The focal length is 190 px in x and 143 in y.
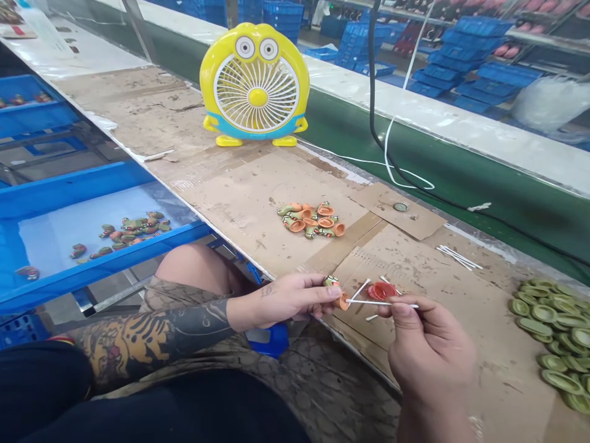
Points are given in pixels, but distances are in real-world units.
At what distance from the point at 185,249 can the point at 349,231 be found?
14.95 inches

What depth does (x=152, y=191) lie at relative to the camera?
664 mm

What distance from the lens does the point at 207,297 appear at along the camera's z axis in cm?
39.6

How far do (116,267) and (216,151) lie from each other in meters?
0.51

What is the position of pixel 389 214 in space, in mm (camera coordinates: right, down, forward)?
(208, -21, 457)

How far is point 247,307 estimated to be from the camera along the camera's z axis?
23.0cm

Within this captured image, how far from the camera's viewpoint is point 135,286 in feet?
1.58

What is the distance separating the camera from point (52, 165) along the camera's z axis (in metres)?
1.24

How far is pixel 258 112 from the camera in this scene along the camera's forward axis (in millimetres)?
450

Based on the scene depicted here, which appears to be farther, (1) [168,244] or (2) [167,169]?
(1) [168,244]

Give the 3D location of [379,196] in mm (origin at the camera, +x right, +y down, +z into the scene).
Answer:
(202, -79, 490)

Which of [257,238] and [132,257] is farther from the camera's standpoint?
[132,257]

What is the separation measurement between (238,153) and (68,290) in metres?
0.67

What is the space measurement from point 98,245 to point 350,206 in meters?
0.74

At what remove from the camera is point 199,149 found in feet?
1.65

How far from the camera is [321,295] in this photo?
9.04 inches

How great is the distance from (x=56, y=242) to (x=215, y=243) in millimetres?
494

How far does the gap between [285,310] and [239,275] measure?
35.9 cm

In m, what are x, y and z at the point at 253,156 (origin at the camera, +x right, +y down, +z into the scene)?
(-0.113, -0.232, 0.512)

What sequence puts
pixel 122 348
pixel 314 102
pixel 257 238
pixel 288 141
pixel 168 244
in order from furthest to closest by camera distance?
1. pixel 314 102
2. pixel 288 141
3. pixel 168 244
4. pixel 257 238
5. pixel 122 348

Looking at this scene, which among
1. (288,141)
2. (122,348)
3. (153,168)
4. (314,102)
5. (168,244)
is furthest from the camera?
(314,102)

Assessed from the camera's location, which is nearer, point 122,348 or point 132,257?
point 122,348

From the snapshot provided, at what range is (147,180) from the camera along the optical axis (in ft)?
2.22
